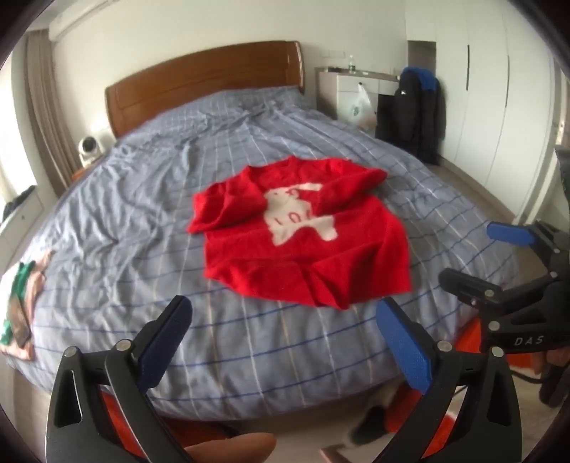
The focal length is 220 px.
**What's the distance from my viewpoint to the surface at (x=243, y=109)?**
Roughly 1.256m from the viewpoint.

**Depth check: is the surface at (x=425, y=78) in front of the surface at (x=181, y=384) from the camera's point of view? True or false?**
false

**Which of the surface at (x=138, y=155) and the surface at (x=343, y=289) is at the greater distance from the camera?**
The surface at (x=138, y=155) is deeper.

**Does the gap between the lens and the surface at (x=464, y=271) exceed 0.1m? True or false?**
true

